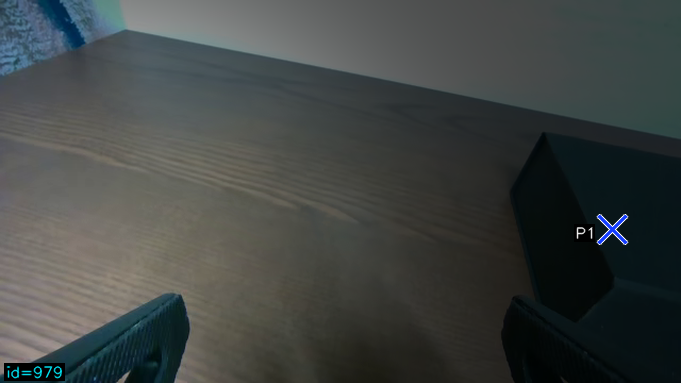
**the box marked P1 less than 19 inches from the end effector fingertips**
Yes.

